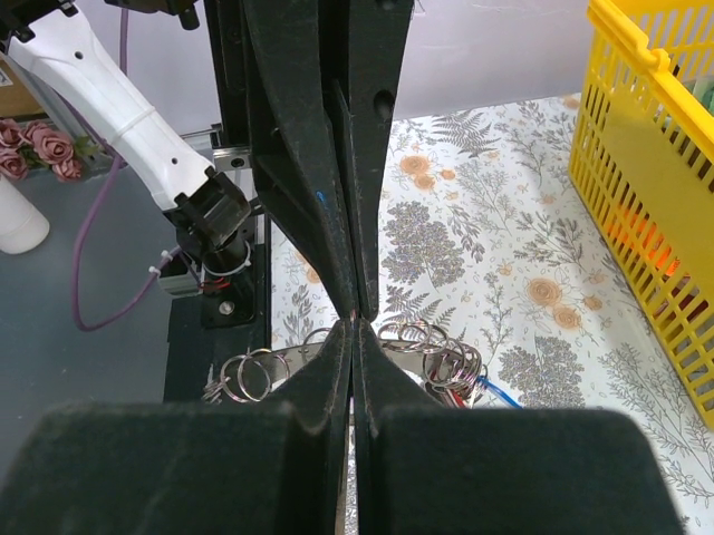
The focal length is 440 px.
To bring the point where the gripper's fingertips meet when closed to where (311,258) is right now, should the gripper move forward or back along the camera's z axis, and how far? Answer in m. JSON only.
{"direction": "forward", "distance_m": 0.034}

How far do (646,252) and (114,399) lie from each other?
0.617 m

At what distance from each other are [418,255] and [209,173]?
0.911ft

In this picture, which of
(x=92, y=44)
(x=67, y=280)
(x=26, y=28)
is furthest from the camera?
(x=67, y=280)

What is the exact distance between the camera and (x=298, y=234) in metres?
0.187

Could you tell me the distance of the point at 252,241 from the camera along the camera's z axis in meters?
0.615

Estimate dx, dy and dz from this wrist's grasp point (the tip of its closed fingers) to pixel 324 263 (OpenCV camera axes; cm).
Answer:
(-1.2, -2.3, 2.4)

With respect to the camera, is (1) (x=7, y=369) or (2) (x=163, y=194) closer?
(2) (x=163, y=194)

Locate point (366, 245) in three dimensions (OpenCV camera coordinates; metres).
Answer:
(0.003, -0.010, 0.160)

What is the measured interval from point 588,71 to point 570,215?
180 mm

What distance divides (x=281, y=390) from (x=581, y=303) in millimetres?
513

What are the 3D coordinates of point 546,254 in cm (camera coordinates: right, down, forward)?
(24.2, -2.3, 56.1)

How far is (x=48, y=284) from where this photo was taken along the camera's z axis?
621mm

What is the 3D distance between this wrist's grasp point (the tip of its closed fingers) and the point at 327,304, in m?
0.404

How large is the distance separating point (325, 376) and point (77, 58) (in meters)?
0.446

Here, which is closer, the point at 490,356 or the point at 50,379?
the point at 490,356

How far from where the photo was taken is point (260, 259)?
0.600m

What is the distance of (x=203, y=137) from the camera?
783 mm

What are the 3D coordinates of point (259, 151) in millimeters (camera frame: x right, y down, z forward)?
(-40, -49, 177)

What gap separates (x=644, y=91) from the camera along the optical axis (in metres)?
0.413

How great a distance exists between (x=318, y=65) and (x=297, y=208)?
64mm

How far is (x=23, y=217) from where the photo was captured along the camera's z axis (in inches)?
25.04

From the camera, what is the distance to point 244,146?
0.194m

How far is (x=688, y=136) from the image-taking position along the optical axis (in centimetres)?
35.0

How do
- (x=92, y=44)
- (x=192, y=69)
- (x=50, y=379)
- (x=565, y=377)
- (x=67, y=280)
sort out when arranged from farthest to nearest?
(x=192, y=69)
(x=67, y=280)
(x=50, y=379)
(x=565, y=377)
(x=92, y=44)

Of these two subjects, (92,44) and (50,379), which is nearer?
(92,44)

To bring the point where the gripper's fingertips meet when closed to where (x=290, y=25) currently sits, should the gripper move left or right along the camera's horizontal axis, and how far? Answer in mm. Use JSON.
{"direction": "left", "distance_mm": 18}
